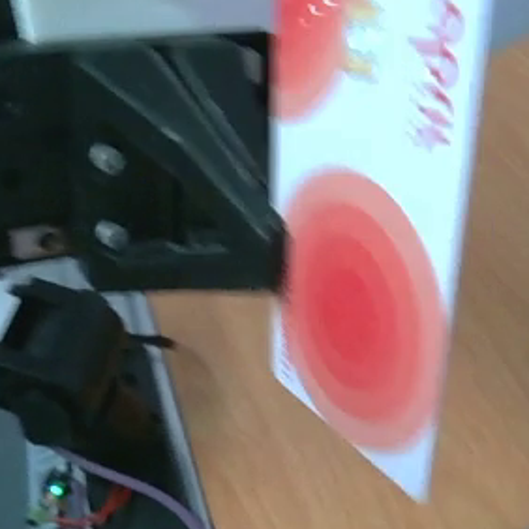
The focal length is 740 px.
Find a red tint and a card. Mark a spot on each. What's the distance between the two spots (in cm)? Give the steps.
Red tint: at (364, 321), depth: about 12.8 cm
Card: at (381, 44), depth: about 10.6 cm
Gap across the image: about 3.9 cm
Depth gap = 12.8 - 10.6 = 2.2 cm
Distance = sqrt(gap across the image^2 + depth gap^2) = sqrt(3.9^2 + 2.2^2) = 4.5 cm
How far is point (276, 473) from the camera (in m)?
0.486
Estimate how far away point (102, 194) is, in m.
0.194
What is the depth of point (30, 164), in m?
0.201
